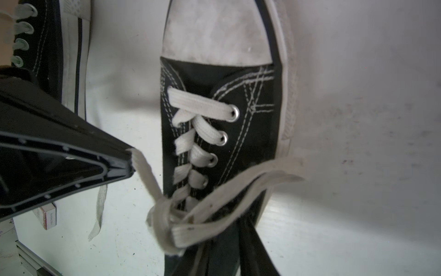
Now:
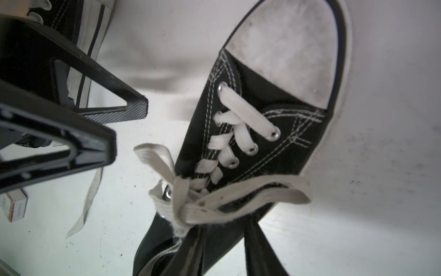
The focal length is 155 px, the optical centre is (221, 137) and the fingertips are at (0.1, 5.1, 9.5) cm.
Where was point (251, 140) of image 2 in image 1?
[214, 129]
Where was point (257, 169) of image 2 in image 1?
[236, 156]
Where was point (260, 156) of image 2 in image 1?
[233, 141]
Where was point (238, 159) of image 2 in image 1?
[215, 154]
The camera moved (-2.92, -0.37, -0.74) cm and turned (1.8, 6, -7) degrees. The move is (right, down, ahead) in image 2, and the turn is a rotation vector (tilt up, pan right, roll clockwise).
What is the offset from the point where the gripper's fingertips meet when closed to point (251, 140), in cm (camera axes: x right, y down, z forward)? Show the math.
Match in image 1: (214, 129)
Lens distortion: small
Corrected for the turn = (214, 129) rotated by (-1.8, -6, 7) degrees = (198, 132)
Parallax in x = 198 − 251 = -53 px
Pixels from centre = 198 − 221 = -23 px
Depth = (focal length × move right − pixels from centre × move ahead) ÷ parallax = (155 × (-2.92) − (-23) × (-0.74)) ÷ (-53) = (-452.6 − 17.02) ÷ (-53) = -469.62 ÷ (-53) = 8.9 cm
Right of the camera = (x − centre x) × depth ÷ focal length = (251 − 221) × 8.9 ÷ 155 = 1.7 cm
Down from the camera = (y − centre y) × depth ÷ focal length = (140 − 137) × 8.9 ÷ 155 = 0.2 cm
Offset = (right, down, depth) − fingertips = (1.7, 0.2, 8.9) − (0.1, 5.1, 9.5) = (1.6, -4.9, -0.6) cm
Would the fingertips close on that exact spot? no
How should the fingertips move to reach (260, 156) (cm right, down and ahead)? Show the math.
Match in image 1: (233, 141)
Lens distortion: small
Corrected for the turn = (233, 141) rotated by (-1.8, -6, 7) degrees = (216, 146)
Parallax in x = 216 − 260 = -44 px
Pixels from centre = 216 − 221 = -5 px
Depth = (focal length × move right − pixels from centre × move ahead) ÷ parallax = (155 × (-2.92) − (-5) × (-0.74)) ÷ (-44) = (-452.6 − 3.7) ÷ (-44) = -456.3 ÷ (-44) = 10.4 cm
Right of the camera = (x − centre x) × depth ÷ focal length = (260 − 221) × 10.4 ÷ 155 = 2.6 cm
Down from the camera = (y − centre y) × depth ÷ focal length = (156 − 137) × 10.4 ÷ 155 = 1.3 cm
Offset = (right, down, depth) − fingertips = (2.6, 1.3, 10.4) − (0.1, 5.1, 9.5) = (2.5, -3.8, 0.9) cm
Would the fingertips close on that exact spot? no
